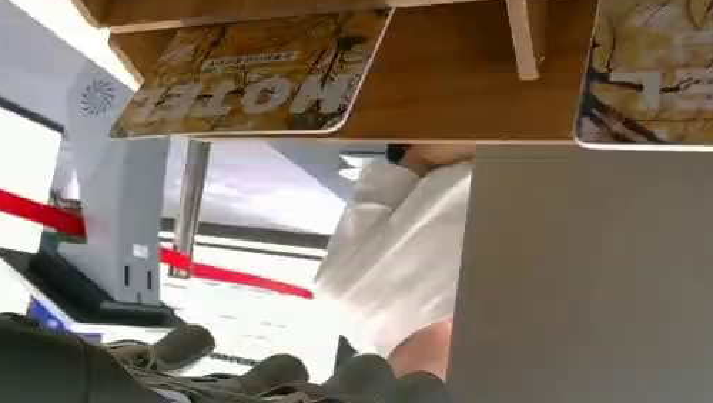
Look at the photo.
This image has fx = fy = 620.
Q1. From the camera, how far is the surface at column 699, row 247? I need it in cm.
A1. 29.7

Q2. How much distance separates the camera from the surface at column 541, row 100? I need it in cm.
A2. 14.3

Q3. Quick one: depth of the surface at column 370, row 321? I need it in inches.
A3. 34.7

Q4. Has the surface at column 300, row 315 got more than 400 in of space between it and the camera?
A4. No.

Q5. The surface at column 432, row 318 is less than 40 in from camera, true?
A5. Yes.

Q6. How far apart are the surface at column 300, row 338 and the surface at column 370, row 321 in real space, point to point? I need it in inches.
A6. 223.4

